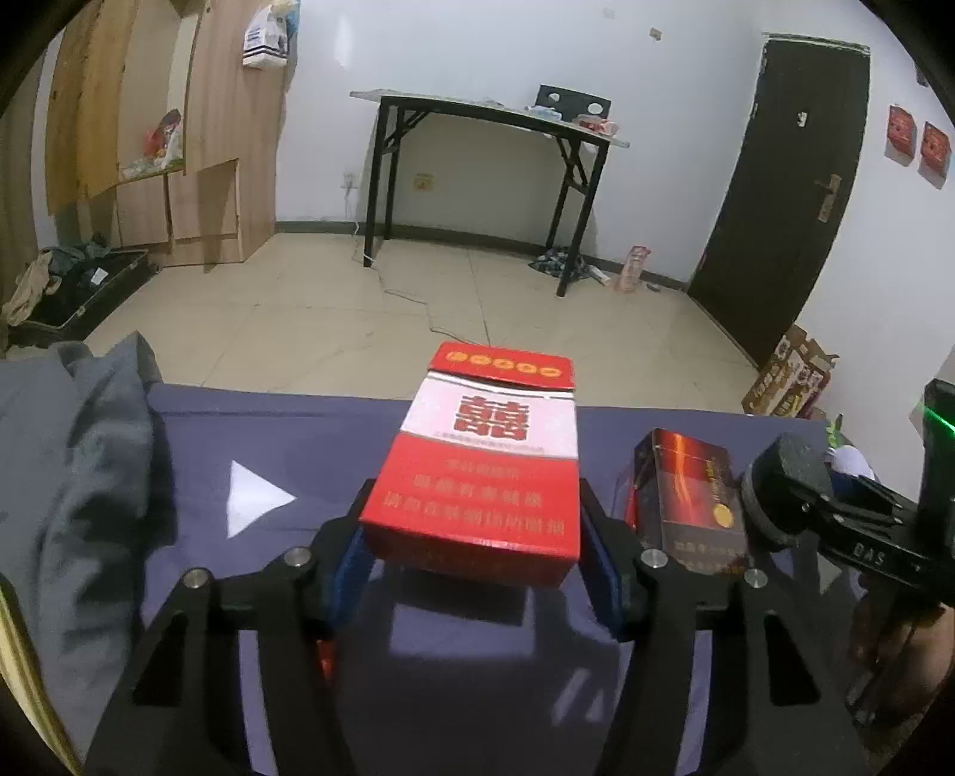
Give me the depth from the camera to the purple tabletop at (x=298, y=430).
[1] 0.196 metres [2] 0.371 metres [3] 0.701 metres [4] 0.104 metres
1
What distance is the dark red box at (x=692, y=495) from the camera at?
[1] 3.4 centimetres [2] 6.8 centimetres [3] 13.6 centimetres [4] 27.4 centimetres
3
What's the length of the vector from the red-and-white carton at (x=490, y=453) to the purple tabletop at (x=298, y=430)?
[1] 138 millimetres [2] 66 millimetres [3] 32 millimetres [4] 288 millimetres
1
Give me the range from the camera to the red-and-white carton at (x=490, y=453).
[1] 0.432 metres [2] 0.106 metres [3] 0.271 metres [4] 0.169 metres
2
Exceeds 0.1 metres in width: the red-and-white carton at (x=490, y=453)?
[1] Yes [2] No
2
